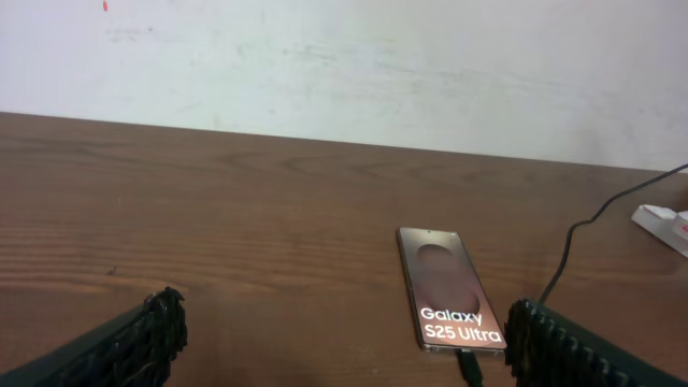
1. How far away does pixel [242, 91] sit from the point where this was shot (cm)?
Close to 55.1 cm.
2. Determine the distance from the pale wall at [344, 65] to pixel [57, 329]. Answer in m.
Approximately 0.478 m.
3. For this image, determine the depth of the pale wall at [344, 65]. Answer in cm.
That's 55.6 cm.
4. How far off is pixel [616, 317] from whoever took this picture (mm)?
Looks like 360 mm.
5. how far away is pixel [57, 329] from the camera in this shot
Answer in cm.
Around 24.8 cm.
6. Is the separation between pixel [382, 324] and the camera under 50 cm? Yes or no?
yes
